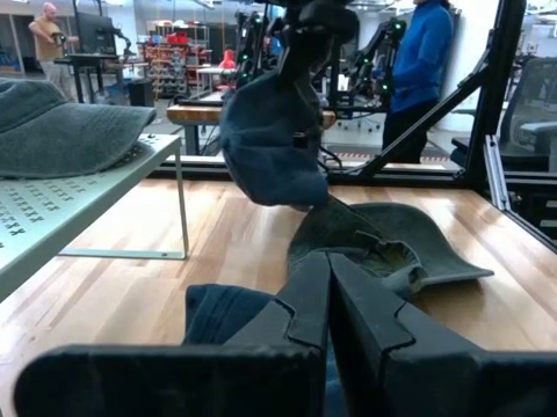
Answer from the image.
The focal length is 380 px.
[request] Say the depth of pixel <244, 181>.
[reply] Roughly 20 inches.
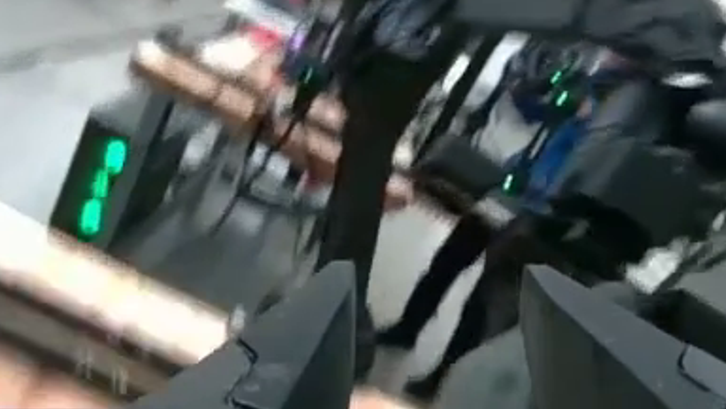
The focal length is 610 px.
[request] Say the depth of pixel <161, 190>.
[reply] Roughly 90 inches.
